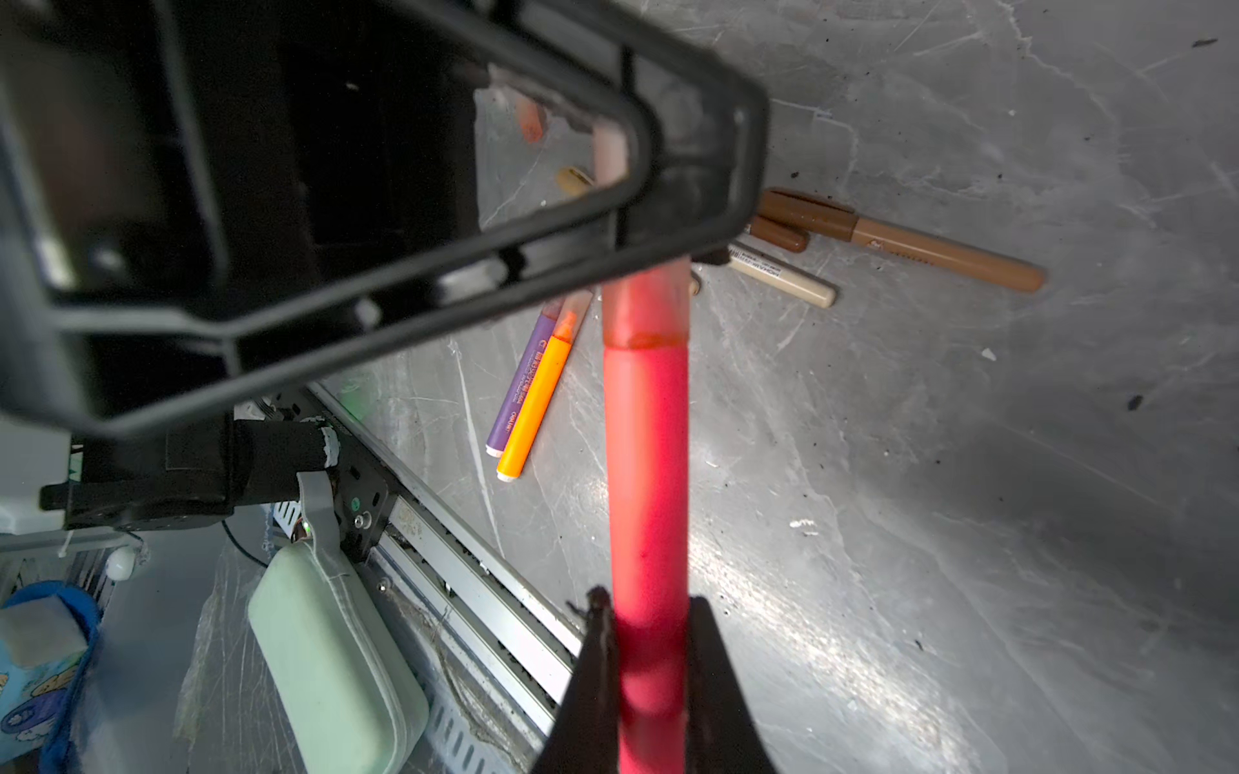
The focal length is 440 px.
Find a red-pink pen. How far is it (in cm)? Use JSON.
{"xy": [648, 467], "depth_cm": 7.3}
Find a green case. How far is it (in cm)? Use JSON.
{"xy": [336, 644], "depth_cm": 29.5}
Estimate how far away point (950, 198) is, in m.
0.212
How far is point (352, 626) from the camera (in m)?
0.303
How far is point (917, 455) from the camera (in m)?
0.205
